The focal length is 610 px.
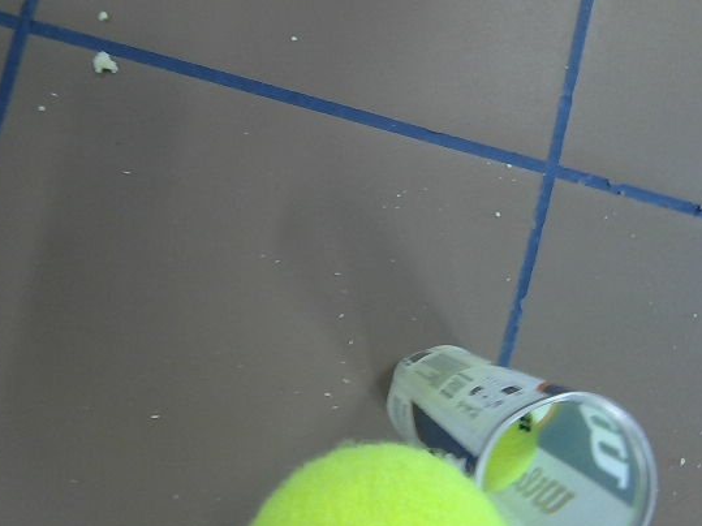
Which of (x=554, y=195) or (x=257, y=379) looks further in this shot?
(x=554, y=195)

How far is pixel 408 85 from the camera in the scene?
46.0 centimetres

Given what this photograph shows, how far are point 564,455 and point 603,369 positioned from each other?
0.17 meters

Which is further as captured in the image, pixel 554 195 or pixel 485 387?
pixel 554 195

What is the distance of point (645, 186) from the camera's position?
1.584ft

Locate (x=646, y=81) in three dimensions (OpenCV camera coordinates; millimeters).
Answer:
(233, -143, 485)

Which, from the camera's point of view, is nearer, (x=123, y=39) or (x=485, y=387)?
(x=485, y=387)

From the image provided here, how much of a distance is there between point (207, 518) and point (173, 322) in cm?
14.4

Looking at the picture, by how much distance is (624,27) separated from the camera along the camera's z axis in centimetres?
48.4

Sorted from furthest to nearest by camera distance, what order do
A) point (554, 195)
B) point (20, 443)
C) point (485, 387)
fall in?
1. point (554, 195)
2. point (20, 443)
3. point (485, 387)

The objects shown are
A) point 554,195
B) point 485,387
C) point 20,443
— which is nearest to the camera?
point 485,387

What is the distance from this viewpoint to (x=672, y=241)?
48.5cm

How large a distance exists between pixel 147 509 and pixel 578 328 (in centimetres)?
34.8

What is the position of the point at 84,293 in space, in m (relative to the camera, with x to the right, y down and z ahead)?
(-0.189, 0.022, 0.424)

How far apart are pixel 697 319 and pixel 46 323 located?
0.49 metres

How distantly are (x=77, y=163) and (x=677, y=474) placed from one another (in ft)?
1.69

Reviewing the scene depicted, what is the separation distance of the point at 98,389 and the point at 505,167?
1.123 feet

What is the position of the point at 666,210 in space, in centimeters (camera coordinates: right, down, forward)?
(24.8, -4.2, 48.5)

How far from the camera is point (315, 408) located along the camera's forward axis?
444 mm

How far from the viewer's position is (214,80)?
0.44 m

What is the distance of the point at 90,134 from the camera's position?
0.43m

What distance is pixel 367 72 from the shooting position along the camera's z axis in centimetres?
45.6

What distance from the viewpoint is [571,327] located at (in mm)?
472
